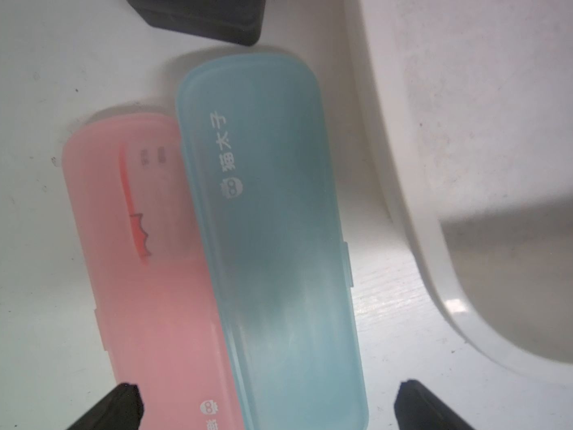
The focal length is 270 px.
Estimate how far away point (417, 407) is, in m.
0.08
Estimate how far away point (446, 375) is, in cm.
17.8
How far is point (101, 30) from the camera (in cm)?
15.0
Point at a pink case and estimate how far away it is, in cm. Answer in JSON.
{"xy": [124, 169], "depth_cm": 15.1}
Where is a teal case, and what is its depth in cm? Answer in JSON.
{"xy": [256, 156], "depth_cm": 13.3}
